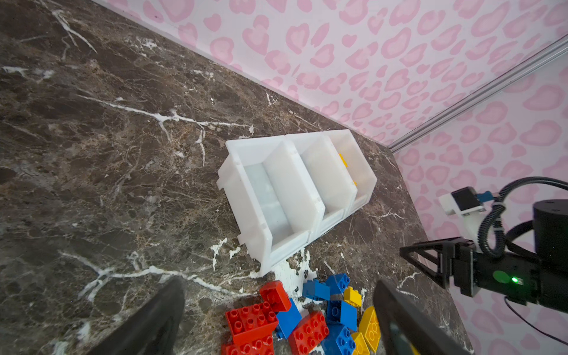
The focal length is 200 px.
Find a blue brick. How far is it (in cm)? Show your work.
Position in the image: (288, 318)
Edges: (278, 312), (296, 326)
Span in pixels = sqrt((296 - 278)^2 + (326 - 312)^2) = 23 px
True span: about 3.5 cm
Depth = focal length * true span / span in pixels = 200 * 3.5 / 23 = 30.4 cm
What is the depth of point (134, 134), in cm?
29.4
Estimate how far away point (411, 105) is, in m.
0.704
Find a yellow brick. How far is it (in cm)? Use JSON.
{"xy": [352, 297], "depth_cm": 37.4}
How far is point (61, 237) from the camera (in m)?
0.208
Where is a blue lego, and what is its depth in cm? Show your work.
Position in the image: (314, 290)
Edges: (302, 290), (329, 290)
Span in pixels = 329 - 302 = 27 px
True span: about 4.5 cm
Depth = focal length * true span / span in pixels = 200 * 4.5 / 27 = 33.3 cm
